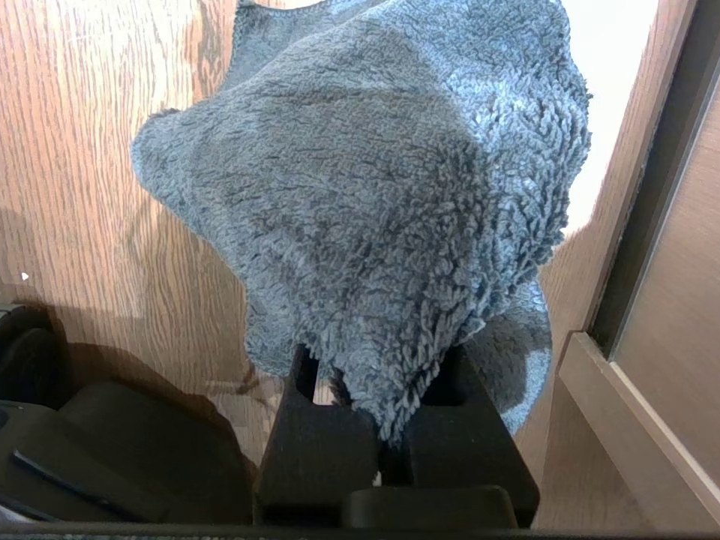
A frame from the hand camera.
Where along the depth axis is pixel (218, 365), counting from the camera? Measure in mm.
approx. 536 mm
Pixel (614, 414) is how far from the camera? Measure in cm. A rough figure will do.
approx. 44 cm
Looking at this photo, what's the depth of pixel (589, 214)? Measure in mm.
approx. 453 mm
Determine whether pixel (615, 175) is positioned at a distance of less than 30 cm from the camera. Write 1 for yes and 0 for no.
0
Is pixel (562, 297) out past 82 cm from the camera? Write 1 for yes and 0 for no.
0
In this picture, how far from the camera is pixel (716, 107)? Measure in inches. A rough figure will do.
approx. 14 in
